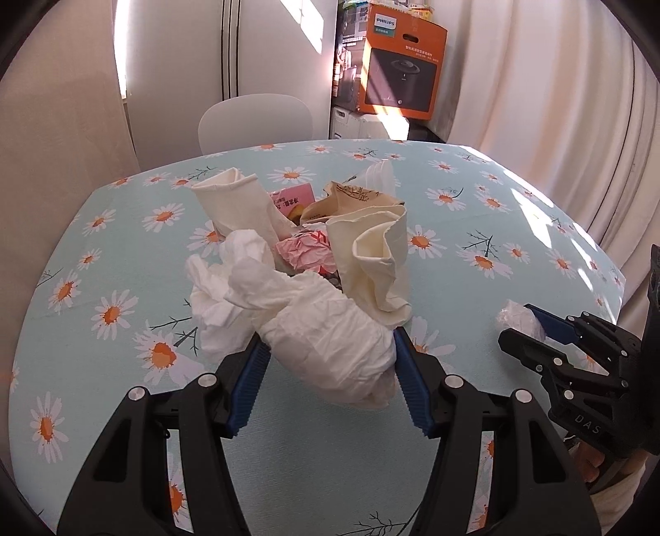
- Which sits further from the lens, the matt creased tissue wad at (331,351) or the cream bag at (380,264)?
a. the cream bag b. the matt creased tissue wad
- a.
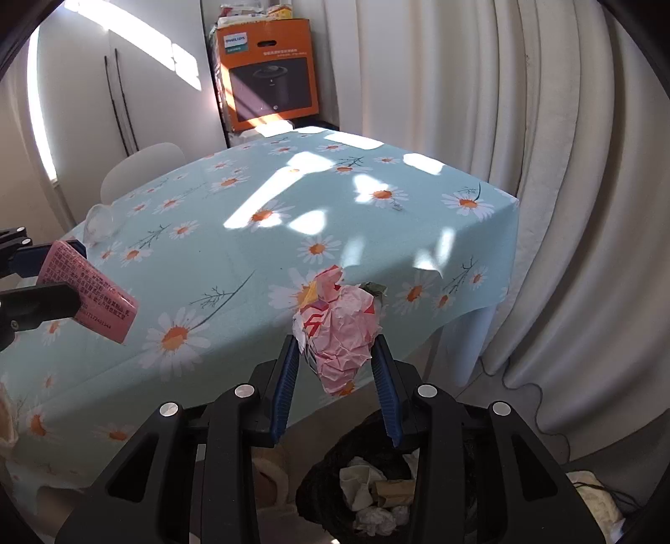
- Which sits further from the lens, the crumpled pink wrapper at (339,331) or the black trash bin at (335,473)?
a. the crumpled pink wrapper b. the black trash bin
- b.
